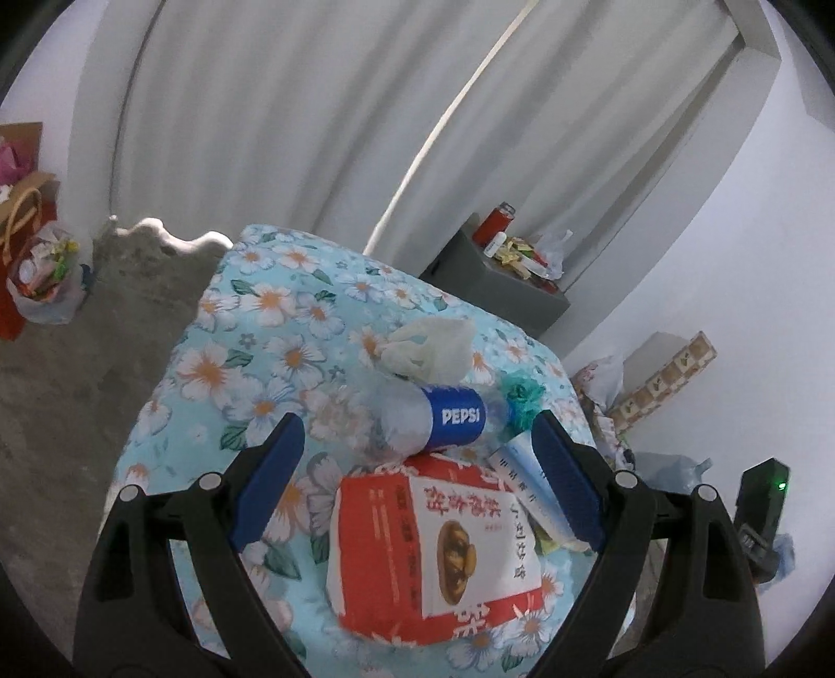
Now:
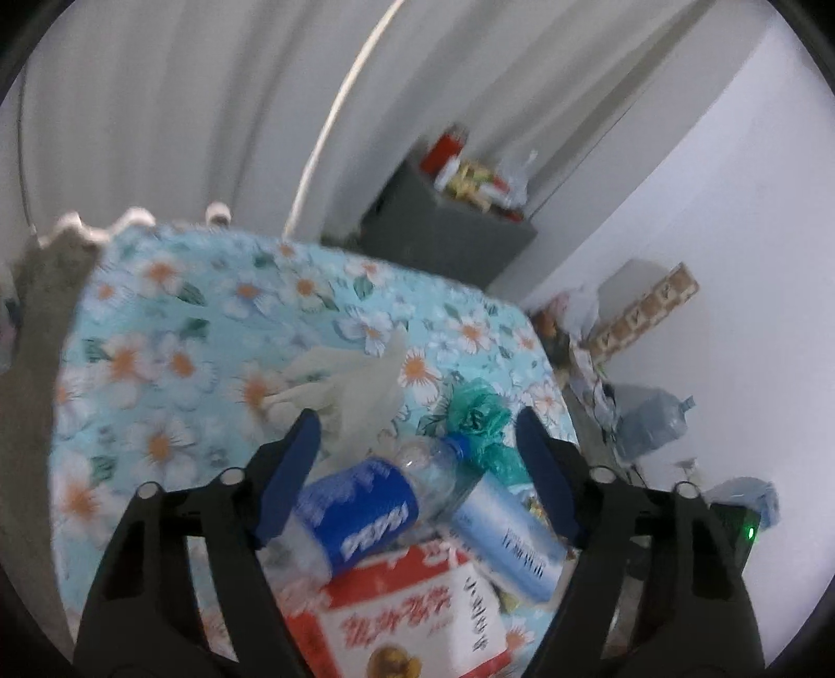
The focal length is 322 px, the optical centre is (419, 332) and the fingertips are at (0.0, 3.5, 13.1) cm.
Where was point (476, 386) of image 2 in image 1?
[519, 375]
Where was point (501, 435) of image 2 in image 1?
[538, 406]
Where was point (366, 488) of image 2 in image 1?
[456, 390]
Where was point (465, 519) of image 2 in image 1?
[515, 449]
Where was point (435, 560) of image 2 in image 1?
[489, 480]
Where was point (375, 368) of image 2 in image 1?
[459, 329]
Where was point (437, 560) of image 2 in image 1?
[490, 481]
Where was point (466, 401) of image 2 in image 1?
[512, 382]
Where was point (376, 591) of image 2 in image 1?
[449, 477]
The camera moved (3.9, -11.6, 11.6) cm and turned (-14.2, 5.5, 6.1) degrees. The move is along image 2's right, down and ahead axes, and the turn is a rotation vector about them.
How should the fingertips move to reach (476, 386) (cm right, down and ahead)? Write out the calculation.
Same point in image 1: (519, 375)
Lens distortion: small
With the camera's turn undone = (519, 375) rotated by (14.2, -5.5, -6.1) degrees = (486, 286)
Parallax in y = 286 − 386 = -100 px
Pixels from centre = 286 − 332 = -46 px
Depth = (focal length × move down − pixels from centre × move ahead) ÷ parallax = (322 × (-11.6) − (-46) × 11.6) ÷ (-100) = (-3735.2 − (-533.6)) ÷ (-100) = -3201.6 ÷ (-100) = 32.0 cm
Right of the camera ≈ 5.8 cm
Down from the camera ≈ 5.5 cm
From the fingertips = (right, down, depth) − fingertips = (5.8, 5.5, 32.0) − (0.0, 3.5, 13.1) = (5.8, 2.0, 18.9) cm
Would the fingertips close on that exact spot? no
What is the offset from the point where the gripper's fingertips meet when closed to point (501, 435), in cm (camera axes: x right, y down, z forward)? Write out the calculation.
Same point in image 1: (538, 406)
Lens distortion: small
With the camera's turn undone = (538, 406) rotated by (14.2, -5.5, -6.1) degrees = (504, 313)
Parallax in y = 313 − 435 = -122 px
Pixels from centre = 313 − 332 = -19 px
Depth = (focal length × move down − pixels from centre × move ahead) ÷ parallax = (322 × (-11.6) − (-19) × 11.6) ÷ (-122) = (-3735.2 − (-220.4)) ÷ (-122) = -3514.8 ÷ (-122) = 28.8 cm
Right of the camera ≈ 7.8 cm
Down from the camera ≈ 9.8 cm
From the fingertips = (right, down, depth) − fingertips = (7.8, 9.8, 28.8) − (0.0, 3.5, 13.1) = (7.8, 6.3, 15.7) cm
Would the fingertips close on that exact spot? no
